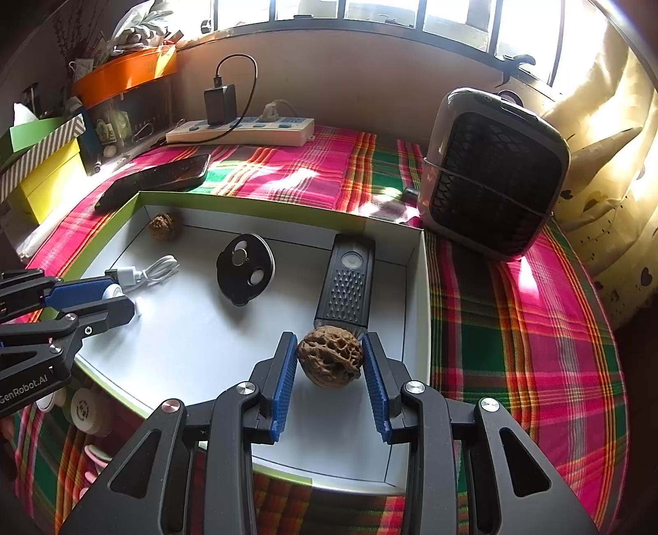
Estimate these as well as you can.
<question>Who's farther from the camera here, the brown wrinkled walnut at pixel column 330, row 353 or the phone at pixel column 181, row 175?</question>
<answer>The phone.</answer>
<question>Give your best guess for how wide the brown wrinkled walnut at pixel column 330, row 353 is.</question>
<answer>About 2.8 centimetres.</answer>
